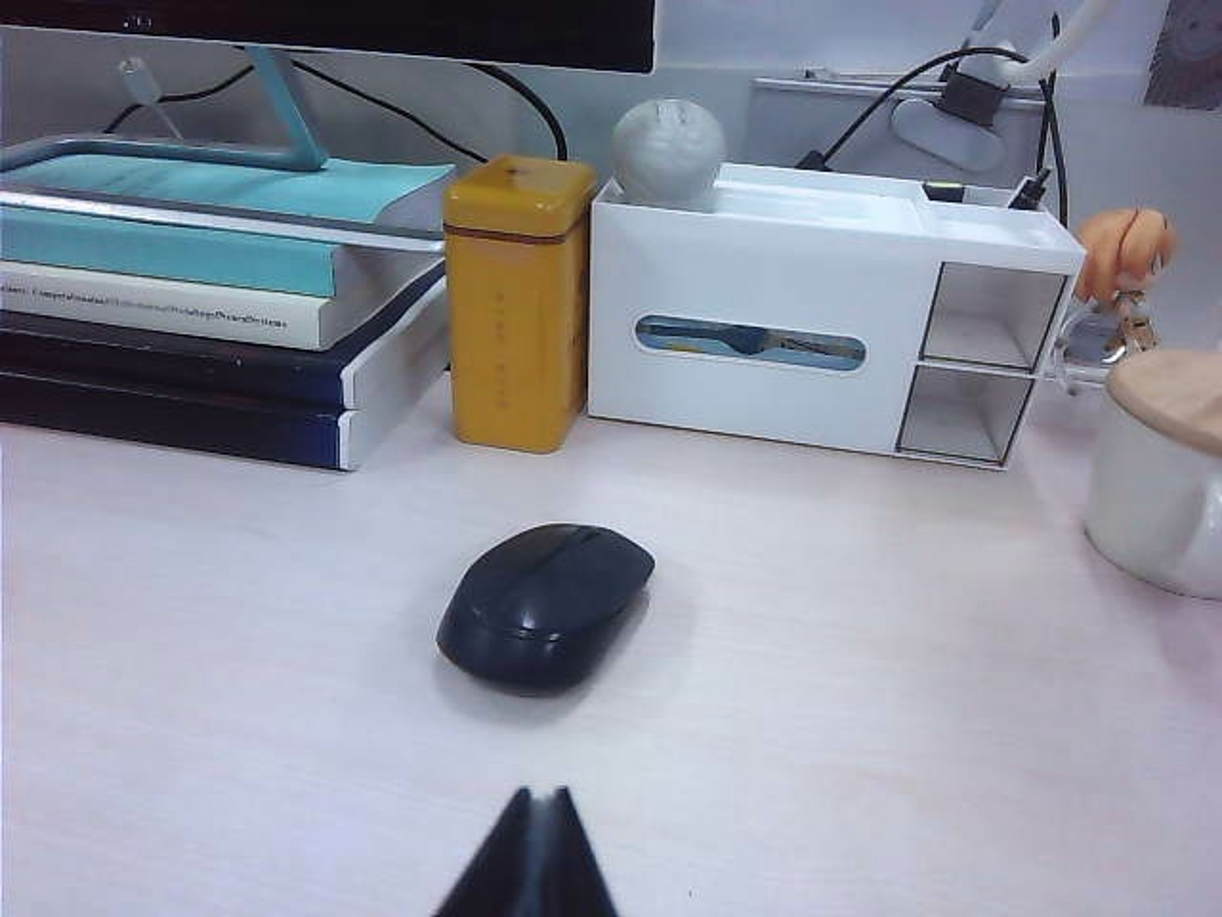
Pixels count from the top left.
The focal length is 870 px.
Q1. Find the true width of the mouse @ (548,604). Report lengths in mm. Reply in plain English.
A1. From the image, the width of the mouse @ (548,604) is estimated at 61 mm.

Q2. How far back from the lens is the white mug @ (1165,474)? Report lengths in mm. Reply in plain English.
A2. Seen from the camera, the white mug @ (1165,474) lies at a depth of 355 mm.

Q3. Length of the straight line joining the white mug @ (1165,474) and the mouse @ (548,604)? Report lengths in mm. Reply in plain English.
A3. The Euclidean distance from the white mug @ (1165,474) to the mouse @ (548,604) measures 256 mm.

